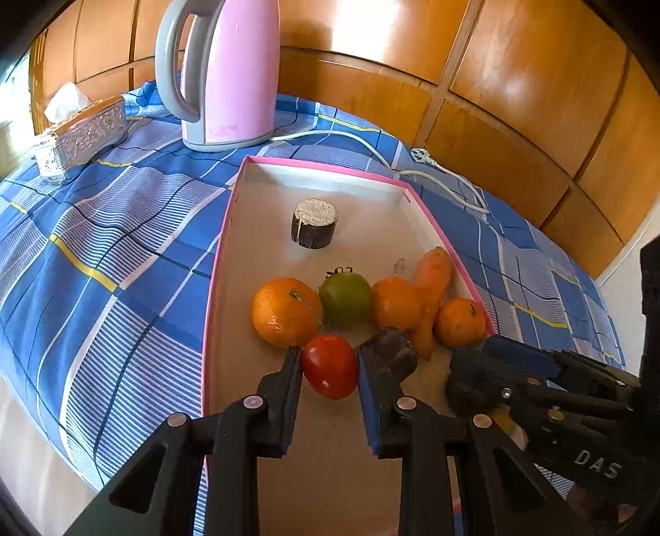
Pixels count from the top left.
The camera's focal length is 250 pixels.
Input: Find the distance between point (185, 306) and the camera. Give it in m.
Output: 0.145 m.
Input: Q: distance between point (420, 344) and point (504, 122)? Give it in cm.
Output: 48.7 cm.
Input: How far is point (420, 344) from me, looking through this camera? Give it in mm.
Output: 153 mm.
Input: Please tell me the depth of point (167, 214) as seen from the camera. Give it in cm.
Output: 19.0 cm.
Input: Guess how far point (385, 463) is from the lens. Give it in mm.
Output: 112 mm.
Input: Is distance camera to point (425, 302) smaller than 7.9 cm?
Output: No.
